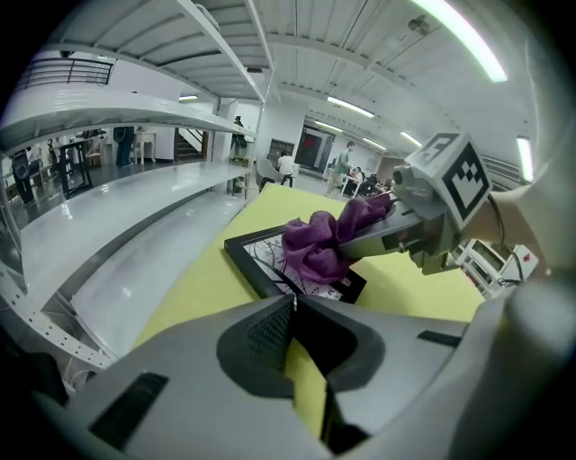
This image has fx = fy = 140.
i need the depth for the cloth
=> about 15.3 cm
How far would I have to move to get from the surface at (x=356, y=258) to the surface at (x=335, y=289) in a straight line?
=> about 4.7 cm
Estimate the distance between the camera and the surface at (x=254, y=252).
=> about 16.7 cm
